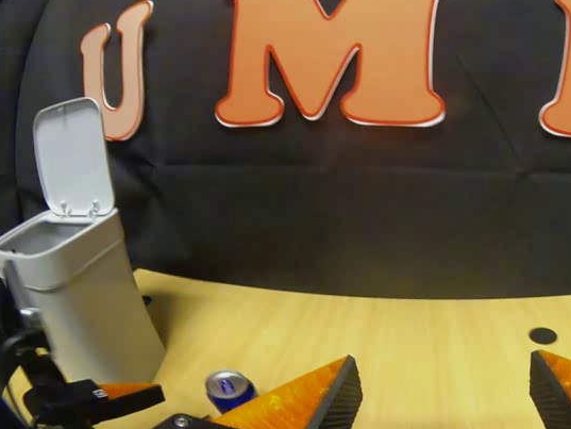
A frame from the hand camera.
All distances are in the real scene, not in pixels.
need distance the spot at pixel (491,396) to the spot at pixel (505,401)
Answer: 0.023m
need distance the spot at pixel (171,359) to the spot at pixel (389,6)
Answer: 0.756m
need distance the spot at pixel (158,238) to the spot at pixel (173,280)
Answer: 0.158m
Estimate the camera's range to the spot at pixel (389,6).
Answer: 0.408m
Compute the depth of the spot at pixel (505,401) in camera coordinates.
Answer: 0.336m
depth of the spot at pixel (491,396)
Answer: 0.355m
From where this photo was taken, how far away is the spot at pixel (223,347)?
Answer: 0.586m
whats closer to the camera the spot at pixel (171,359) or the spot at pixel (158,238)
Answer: The spot at pixel (171,359)
